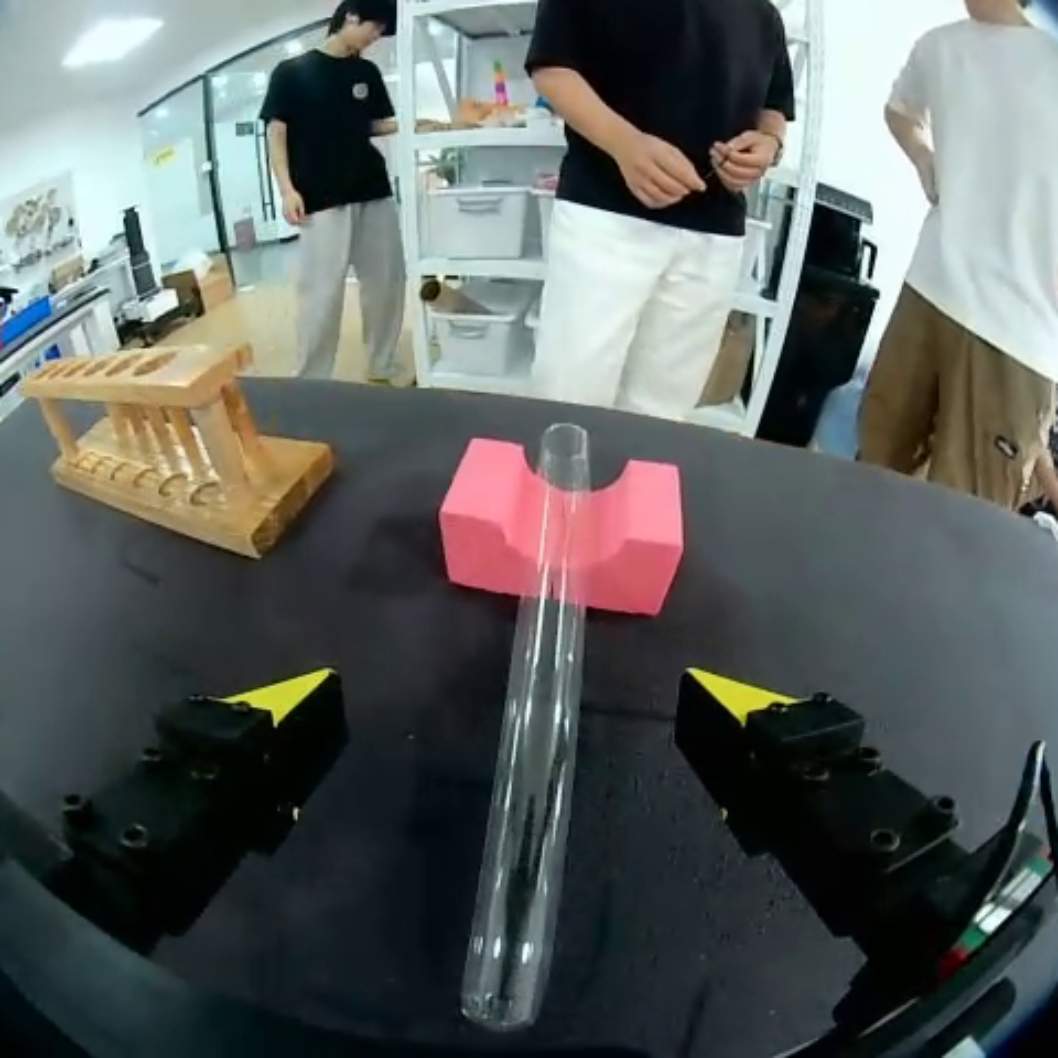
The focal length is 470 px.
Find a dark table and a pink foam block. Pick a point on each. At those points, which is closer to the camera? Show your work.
Dark table: at (904, 596), depth ≈ 16.9 cm
Pink foam block: at (622, 541), depth ≈ 14.5 cm
Depths: 14.5 < 16.9
Closer to the camera: pink foam block
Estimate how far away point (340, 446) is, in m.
0.239
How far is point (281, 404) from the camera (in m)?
0.274
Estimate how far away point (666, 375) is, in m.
0.864
